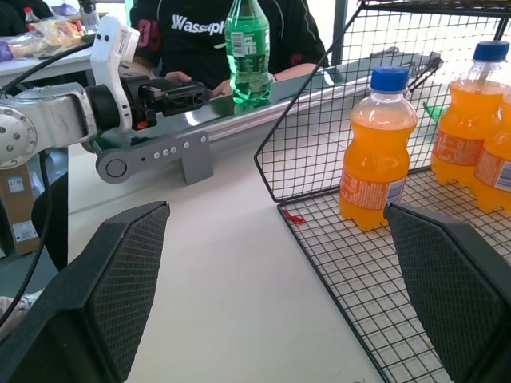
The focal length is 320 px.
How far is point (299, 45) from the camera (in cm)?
92.3
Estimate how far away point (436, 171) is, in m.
0.385
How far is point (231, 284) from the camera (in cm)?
28.4
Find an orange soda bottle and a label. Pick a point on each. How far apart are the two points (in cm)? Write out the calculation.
Orange soda bottle: pixel (490, 187), depth ≈ 31.9 cm
Label: pixel (457, 151), depth ≈ 35.1 cm
Gap across the image ≈ 4.4 cm
Depth gap = 35.1 − 31.9 = 3.2 cm
Total distance = √(gap across the image² + depth gap²) = √(4.4² + 3.2²) = 5.4 cm
